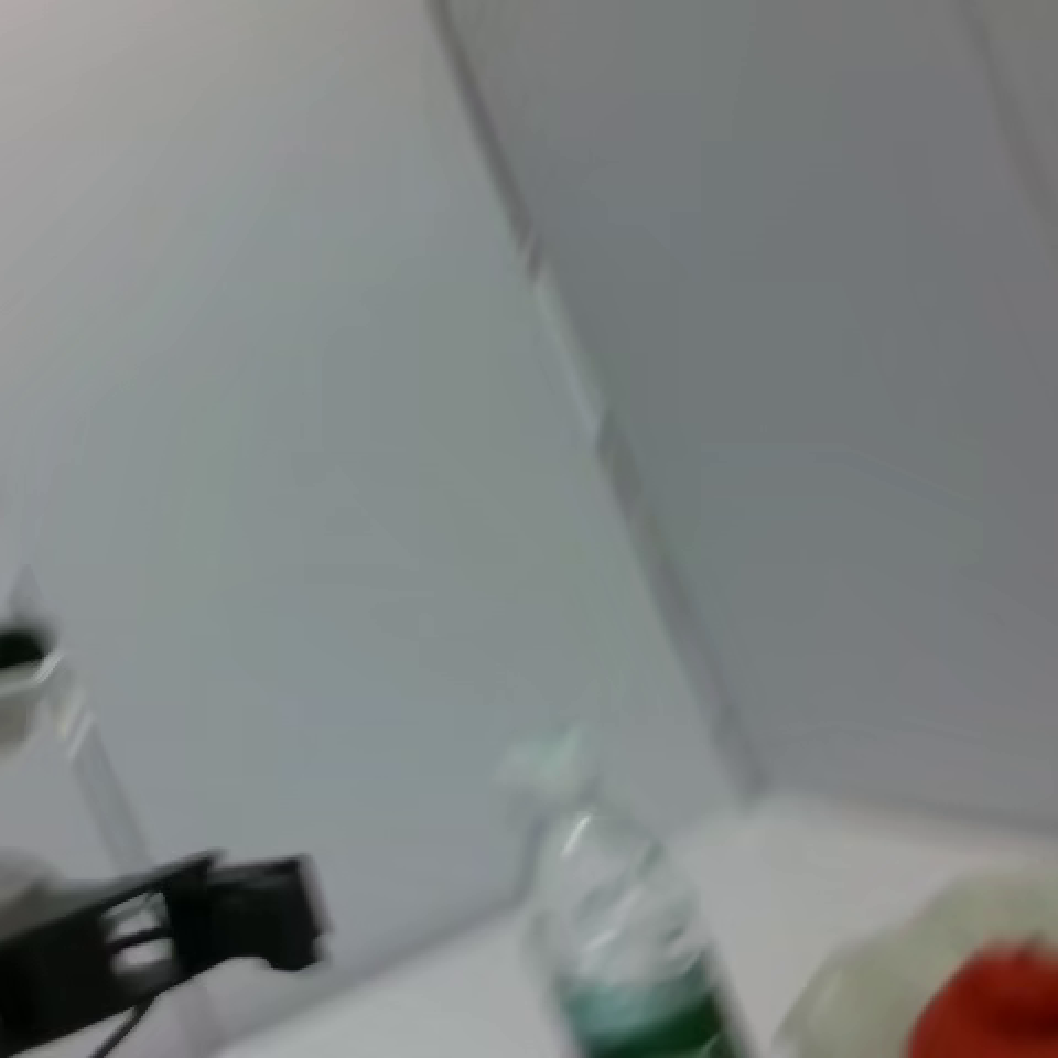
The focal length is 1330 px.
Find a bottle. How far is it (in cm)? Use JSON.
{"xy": [620, 948], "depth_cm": 45.3}
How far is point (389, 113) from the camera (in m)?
0.92
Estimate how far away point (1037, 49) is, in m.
0.54
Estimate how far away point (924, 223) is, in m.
0.62
